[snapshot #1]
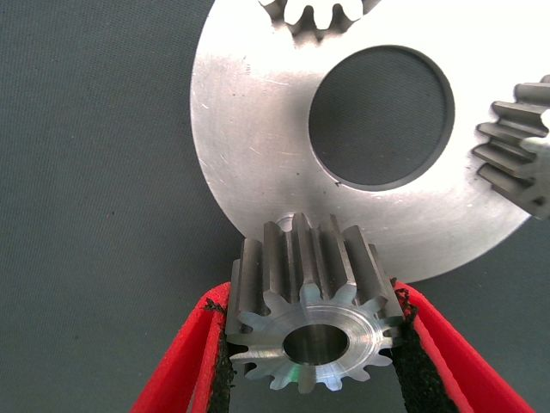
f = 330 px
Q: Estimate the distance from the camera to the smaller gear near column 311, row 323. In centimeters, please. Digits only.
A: 8
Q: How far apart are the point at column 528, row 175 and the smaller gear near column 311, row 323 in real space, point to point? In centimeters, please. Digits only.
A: 8
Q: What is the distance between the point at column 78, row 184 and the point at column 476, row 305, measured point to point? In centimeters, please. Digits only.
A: 19
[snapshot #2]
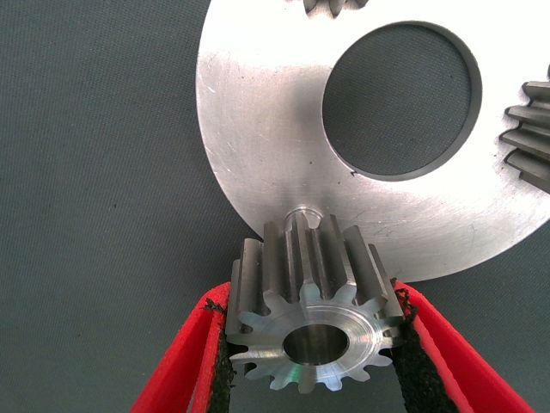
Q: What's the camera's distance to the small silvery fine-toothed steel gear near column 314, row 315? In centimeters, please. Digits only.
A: 7
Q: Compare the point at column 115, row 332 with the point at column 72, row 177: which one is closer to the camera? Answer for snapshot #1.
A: point at column 72, row 177
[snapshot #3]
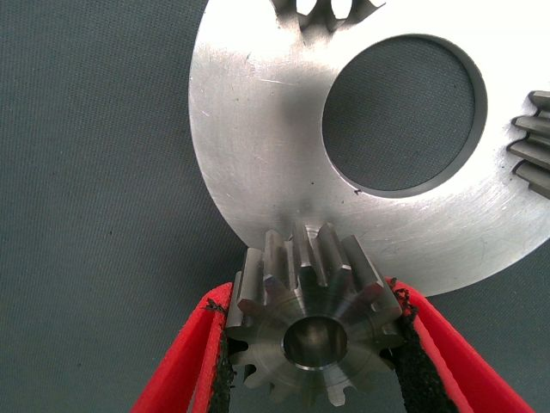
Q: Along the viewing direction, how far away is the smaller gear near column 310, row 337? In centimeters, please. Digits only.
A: 8
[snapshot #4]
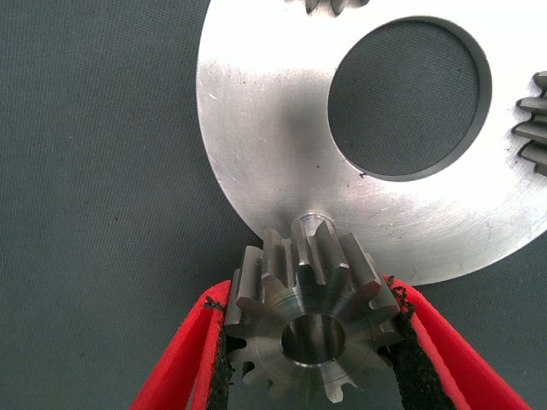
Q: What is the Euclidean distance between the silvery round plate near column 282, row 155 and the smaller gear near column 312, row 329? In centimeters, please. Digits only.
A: 6
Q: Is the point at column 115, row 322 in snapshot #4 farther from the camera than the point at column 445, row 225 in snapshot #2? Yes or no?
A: yes
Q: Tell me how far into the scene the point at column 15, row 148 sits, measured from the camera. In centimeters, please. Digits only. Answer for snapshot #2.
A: 13
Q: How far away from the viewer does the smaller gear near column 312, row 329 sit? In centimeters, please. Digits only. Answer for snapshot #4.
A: 8
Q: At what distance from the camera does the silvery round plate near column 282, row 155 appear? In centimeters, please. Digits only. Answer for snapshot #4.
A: 11
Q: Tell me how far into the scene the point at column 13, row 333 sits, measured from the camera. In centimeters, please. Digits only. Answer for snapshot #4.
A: 16
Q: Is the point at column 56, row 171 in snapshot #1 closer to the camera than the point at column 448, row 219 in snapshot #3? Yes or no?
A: no
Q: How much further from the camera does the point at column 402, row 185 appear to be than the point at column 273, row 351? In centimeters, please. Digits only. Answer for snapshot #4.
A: 3
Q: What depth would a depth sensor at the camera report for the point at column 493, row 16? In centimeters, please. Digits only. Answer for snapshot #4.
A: 9
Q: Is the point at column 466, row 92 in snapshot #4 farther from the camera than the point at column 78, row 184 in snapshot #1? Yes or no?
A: no
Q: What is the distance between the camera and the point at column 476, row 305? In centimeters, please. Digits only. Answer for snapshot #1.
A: 15
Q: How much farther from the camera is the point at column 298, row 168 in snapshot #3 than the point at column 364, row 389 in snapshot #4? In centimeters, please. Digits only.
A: 3
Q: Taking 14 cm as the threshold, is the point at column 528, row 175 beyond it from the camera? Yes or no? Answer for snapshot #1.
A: no
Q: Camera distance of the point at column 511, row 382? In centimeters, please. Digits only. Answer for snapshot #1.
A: 17
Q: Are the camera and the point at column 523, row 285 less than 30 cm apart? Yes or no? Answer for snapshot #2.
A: yes
